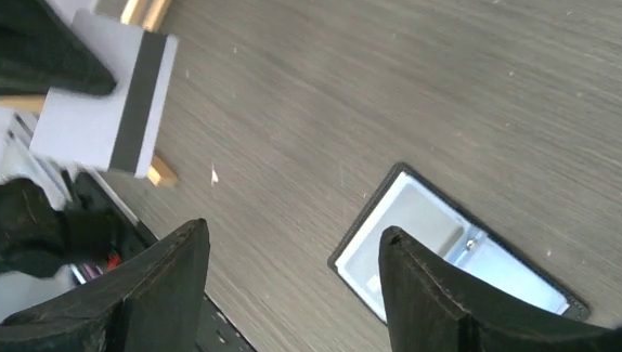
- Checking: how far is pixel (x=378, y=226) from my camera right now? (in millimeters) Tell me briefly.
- Approximately 355 millimetres.
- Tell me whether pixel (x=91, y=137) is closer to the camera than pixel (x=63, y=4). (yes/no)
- Yes.
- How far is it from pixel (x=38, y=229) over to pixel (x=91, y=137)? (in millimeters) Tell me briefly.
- Looks like 270 millimetres.
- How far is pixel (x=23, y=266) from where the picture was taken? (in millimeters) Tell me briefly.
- Around 438 millimetres.
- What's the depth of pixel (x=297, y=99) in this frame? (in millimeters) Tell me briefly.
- 418 millimetres or so.
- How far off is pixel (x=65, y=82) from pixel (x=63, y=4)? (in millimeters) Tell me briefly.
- About 533 millimetres.
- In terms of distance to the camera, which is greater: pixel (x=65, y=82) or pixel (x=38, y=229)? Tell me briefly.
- Pixel (x=38, y=229), I'd say.
